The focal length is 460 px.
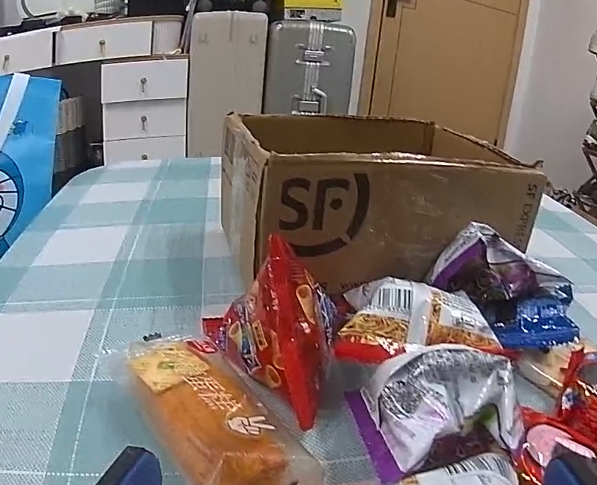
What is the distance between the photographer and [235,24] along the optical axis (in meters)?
1.994

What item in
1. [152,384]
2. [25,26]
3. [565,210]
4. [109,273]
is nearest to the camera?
[152,384]

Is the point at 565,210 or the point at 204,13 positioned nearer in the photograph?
the point at 565,210

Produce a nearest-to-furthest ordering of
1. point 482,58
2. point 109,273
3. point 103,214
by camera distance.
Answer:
1. point 109,273
2. point 103,214
3. point 482,58

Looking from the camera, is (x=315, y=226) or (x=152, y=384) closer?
(x=152, y=384)

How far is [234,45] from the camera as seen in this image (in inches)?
80.14

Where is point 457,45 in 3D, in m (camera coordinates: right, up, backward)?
(0.989, 1.334, -2.700)

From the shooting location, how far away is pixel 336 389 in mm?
261

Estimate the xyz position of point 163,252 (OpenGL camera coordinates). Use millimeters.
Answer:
(-138, -7, -456)

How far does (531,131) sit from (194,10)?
2250 mm

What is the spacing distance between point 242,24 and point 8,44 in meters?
1.164

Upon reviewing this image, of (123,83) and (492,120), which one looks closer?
(123,83)

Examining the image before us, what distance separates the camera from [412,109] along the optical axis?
286.0 centimetres

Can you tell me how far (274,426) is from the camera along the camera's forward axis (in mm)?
196

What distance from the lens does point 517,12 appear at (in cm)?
262.8

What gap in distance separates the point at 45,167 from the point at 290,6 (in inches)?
70.88

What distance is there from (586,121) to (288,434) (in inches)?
110.43

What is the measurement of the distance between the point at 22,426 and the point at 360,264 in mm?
269

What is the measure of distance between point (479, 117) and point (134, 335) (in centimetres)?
310.2

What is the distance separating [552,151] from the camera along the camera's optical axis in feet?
8.483

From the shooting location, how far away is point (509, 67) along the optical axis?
2.803m

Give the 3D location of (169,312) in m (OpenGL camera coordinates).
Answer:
(-0.105, -0.054, -0.357)

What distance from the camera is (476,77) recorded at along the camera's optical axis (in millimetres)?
2812
